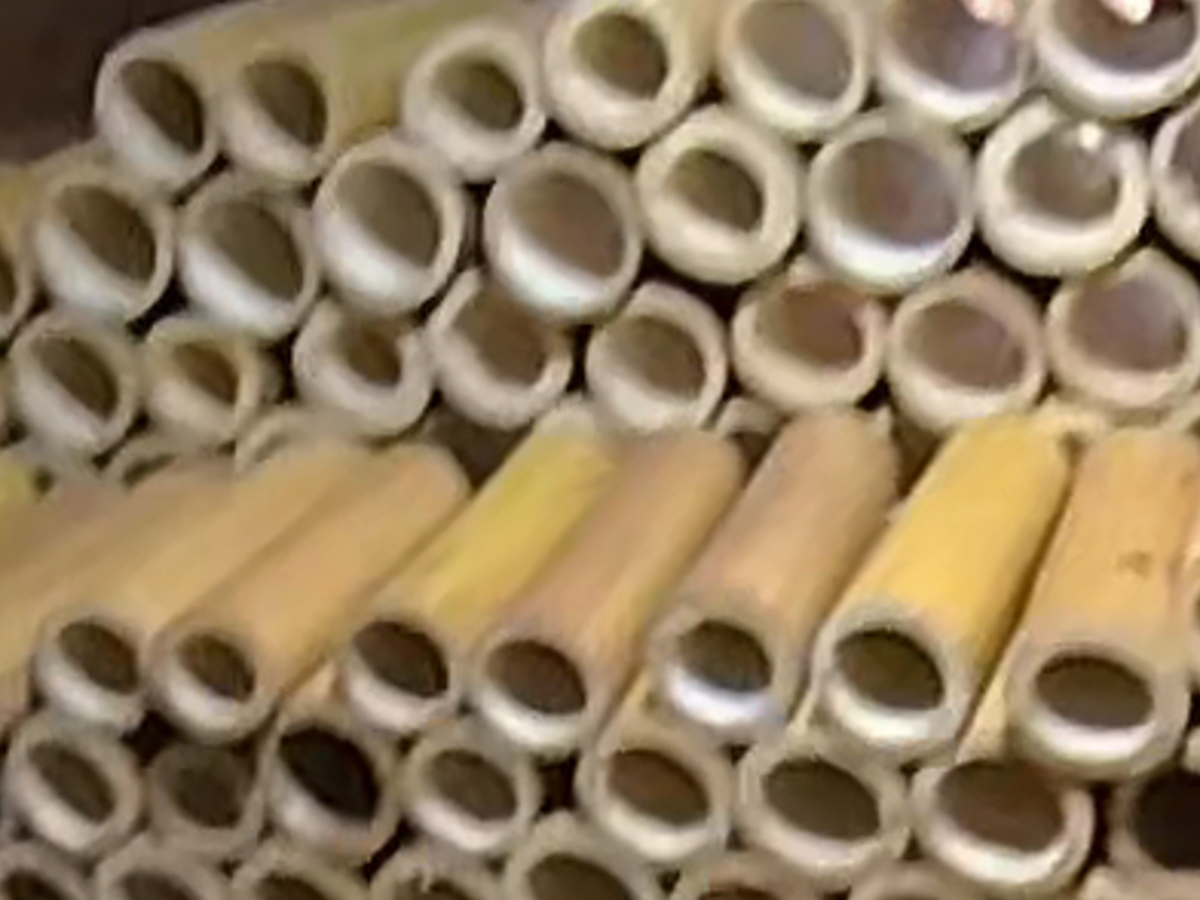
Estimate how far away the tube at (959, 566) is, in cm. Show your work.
Edges: (1033, 412), (866, 748)
Actual size ≈ 12.9 cm
Size in pixels = sqrt((1033 - 866)^2 + (748 - 412)^2) = 375 px
Focal length ≈ 2130 px
Depth = focal length * actual size / size in pixels = 2130 * 12.9 / 375 = 73.3 cm
